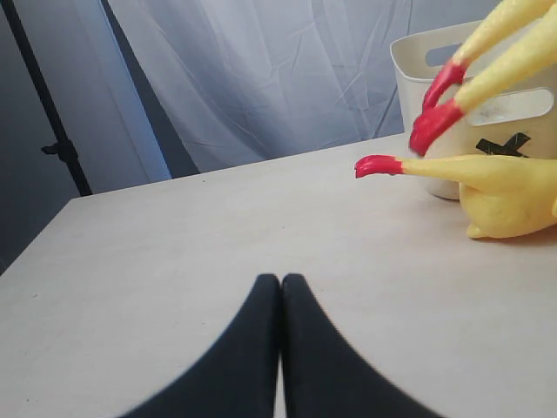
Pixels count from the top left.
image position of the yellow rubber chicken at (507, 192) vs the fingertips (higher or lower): higher
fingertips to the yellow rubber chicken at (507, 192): 330 mm
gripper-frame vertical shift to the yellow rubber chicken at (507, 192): 64 mm down
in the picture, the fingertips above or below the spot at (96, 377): above
